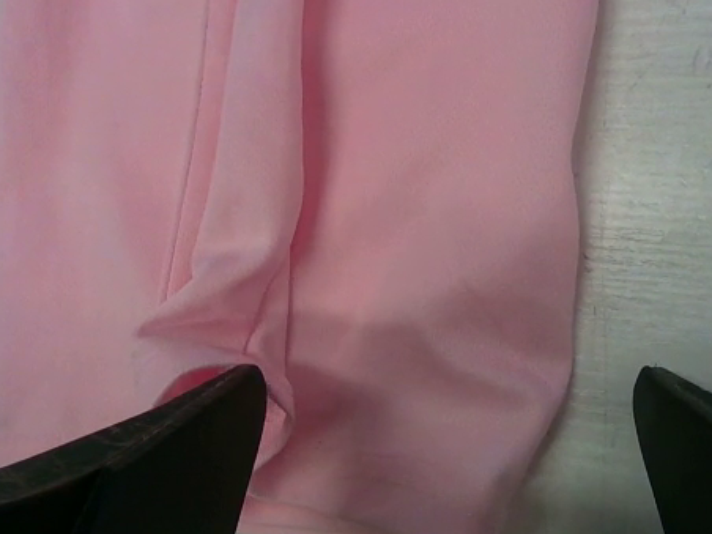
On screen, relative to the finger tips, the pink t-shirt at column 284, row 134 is higher.
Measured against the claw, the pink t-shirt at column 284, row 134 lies left.
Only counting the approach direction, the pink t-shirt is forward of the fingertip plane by 2.3 inches.
